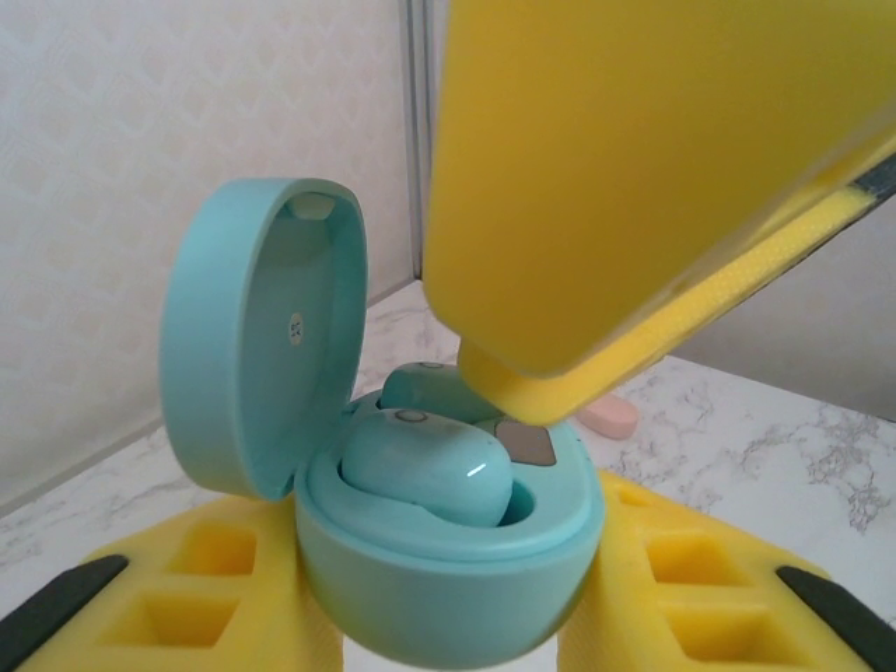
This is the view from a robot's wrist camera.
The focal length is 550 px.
Query: Would panning the wrist camera slightly right bring the teal charging case at pixel (266,304) nearer the image centre?
Result: no
Query: If the teal charging case at pixel (266,304) were shoved to the right across the picture, would it head toward the edge or the middle?
Result: the middle
